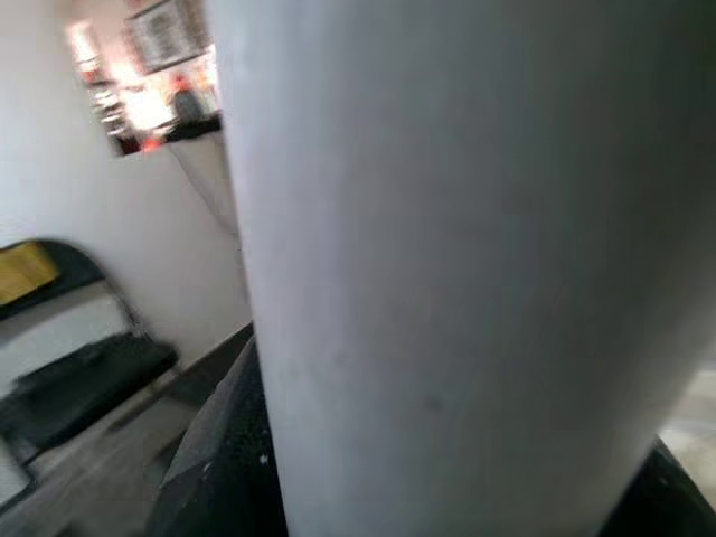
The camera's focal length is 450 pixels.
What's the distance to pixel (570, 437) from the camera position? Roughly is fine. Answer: 6 centimetres
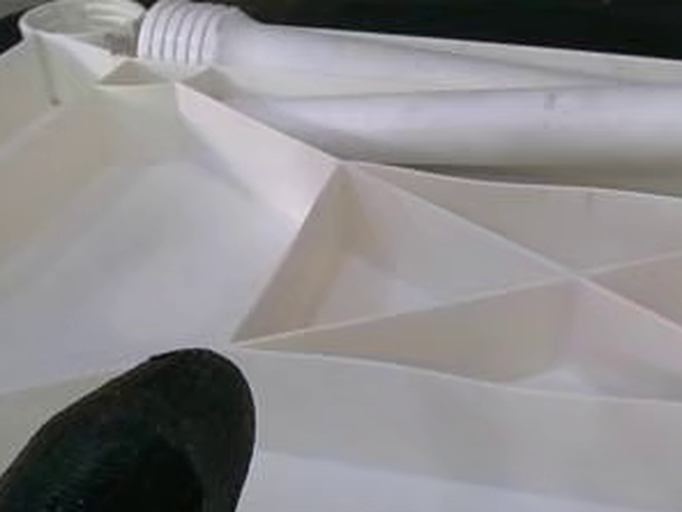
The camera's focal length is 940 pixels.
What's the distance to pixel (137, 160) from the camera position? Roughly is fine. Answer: 37 centimetres
